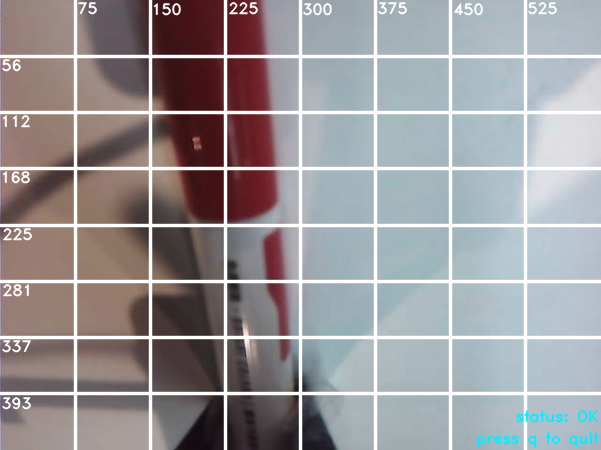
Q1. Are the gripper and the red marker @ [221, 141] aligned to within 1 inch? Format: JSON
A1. {"answer": false}

